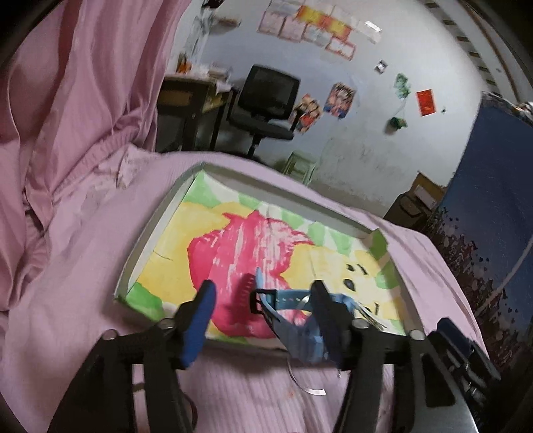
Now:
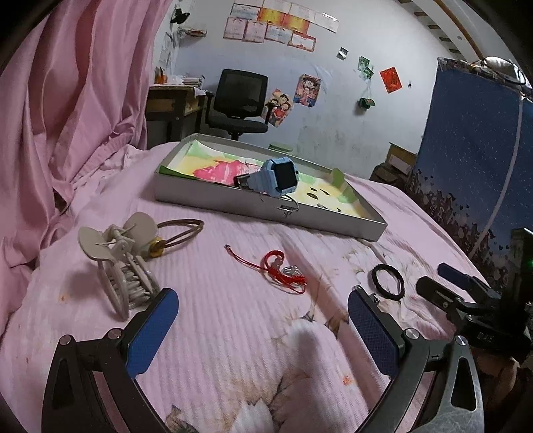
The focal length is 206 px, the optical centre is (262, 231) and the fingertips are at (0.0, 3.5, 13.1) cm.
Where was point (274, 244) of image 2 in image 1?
[295, 420]
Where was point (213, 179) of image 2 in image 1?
[215, 268]
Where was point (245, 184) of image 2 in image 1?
[269, 321]
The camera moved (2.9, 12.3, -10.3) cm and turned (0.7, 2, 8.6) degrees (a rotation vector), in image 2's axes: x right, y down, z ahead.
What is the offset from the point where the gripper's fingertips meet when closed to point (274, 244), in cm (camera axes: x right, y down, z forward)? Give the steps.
Match in image 1: (295, 420)
Lens distortion: too large to triangulate
Estimated depth ≈ 20.6 cm
Right of the camera = (x - centre x) * depth / focal length = (274 - 262) * 20.6 / 206 = 1.2 cm
Down from the camera = (y - centre y) * depth / focal length = (244 - 231) * 20.6 / 206 = 1.3 cm
From the fingertips = (right, down, depth) - fingertips = (1.2, 1.3, 20.6) - (0.0, 3.5, 13.1) = (1.2, -2.2, 7.5) cm
If I closed now, would that point be between the fingertips? no
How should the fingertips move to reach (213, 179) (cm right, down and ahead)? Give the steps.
Match in image 1: (215, 268)
Lens distortion: small
Corrected for the turn = (215, 268) rotated by (-0.7, -2, -8.6) degrees = (214, 278)
Disparity in y = 278 - 179 = 99 px
Pixels from centre = 278 - 231 = 47 px
Depth = (focal length * move down - pixels from centre * move ahead) / disparity = (206 * 12.3 - 47 * (-10.3)) / 99 = (2533.8 - (-484.1)) / 99 = 3017.9 / 99 = 30.5 cm
Right of the camera ≈ -7.7 cm
Down from the camera ≈ -8.1 cm
From the fingertips = (right, down, depth) - fingertips = (-7.7, -8.1, 30.5) - (0.0, 3.5, 13.1) = (-7.7, -11.6, 17.4) cm
If I closed now, would that point be between the fingertips? no
